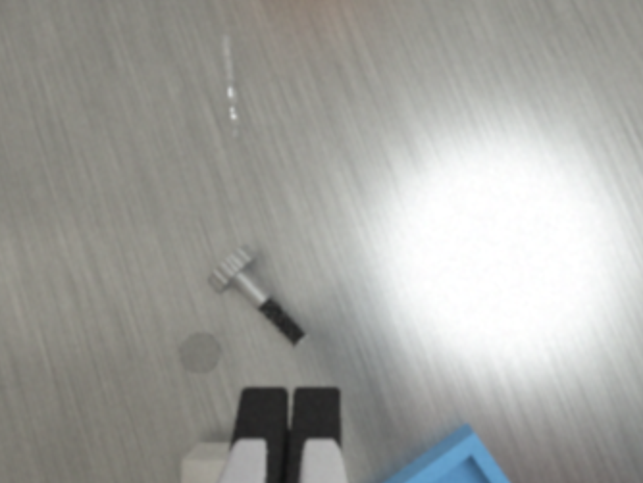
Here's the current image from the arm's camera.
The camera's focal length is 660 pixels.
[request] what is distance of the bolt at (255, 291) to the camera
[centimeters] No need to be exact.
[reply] Looks like 35 cm.
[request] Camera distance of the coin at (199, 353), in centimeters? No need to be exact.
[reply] It's 36 cm away.
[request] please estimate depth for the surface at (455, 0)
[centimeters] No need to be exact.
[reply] Its depth is about 37 cm.
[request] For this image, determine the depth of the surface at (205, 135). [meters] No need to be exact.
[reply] 0.37 m or so.
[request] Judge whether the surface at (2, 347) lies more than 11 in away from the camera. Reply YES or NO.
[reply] YES
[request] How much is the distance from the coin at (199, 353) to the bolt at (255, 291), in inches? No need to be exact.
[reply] They're about 2 in apart.
